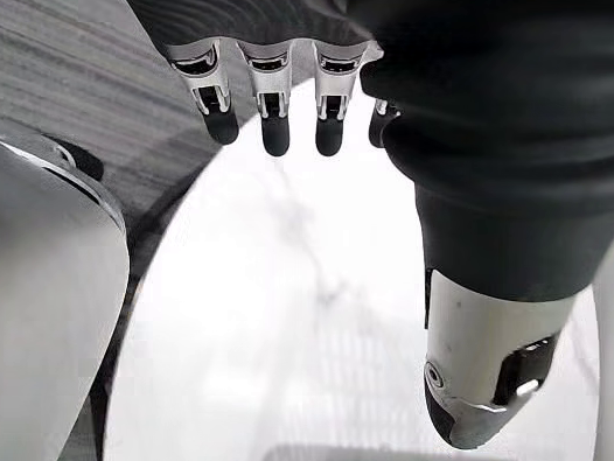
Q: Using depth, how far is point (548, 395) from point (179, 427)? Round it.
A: 47cm
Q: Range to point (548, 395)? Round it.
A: 46cm
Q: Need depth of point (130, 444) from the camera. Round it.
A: 24cm
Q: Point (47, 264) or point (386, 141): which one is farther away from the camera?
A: point (47, 264)
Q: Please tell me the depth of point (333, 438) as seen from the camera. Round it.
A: 33cm
